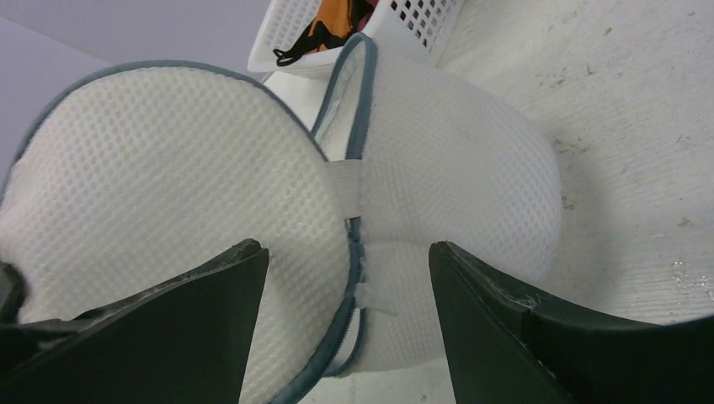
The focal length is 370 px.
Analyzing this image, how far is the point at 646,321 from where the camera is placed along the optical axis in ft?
0.60

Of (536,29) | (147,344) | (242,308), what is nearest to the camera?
(147,344)

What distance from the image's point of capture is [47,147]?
5.95 inches

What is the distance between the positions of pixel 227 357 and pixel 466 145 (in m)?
0.14

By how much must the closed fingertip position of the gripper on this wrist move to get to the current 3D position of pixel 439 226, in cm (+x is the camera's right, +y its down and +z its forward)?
(4.1, -0.7, 1.4)

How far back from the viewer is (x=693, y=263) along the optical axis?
175mm

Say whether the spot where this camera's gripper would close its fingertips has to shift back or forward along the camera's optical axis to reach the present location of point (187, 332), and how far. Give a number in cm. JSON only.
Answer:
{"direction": "back", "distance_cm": 6.9}

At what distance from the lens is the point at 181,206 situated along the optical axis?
0.486 feet

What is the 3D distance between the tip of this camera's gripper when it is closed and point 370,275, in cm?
1.7

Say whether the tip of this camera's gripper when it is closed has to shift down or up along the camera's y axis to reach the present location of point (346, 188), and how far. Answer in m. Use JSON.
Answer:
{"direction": "up", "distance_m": 0.024}

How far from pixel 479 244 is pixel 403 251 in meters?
0.04

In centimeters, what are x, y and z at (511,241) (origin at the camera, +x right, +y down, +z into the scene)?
(7.6, 2.0, 17.6)

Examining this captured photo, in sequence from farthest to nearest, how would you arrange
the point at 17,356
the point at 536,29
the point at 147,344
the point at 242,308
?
the point at 536,29, the point at 242,308, the point at 147,344, the point at 17,356

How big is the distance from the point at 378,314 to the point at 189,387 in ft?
0.31

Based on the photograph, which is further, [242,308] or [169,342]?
[242,308]

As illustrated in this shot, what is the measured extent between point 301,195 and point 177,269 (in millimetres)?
61

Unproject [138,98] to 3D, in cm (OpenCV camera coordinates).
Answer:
(-8.7, -4.1, 14.6)

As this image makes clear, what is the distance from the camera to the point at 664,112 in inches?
8.05

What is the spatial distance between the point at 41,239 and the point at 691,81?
0.33 m

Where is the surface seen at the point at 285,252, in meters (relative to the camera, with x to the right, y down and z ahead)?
(-0.027, 0.020, 0.145)

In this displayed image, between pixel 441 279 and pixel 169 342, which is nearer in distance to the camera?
pixel 169 342

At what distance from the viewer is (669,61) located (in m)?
0.21

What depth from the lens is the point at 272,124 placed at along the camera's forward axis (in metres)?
0.14

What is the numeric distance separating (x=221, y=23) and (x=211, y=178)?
2.296 ft

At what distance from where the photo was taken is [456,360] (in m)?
0.11

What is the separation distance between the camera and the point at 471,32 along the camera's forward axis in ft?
1.14

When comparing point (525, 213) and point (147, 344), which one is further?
point (525, 213)
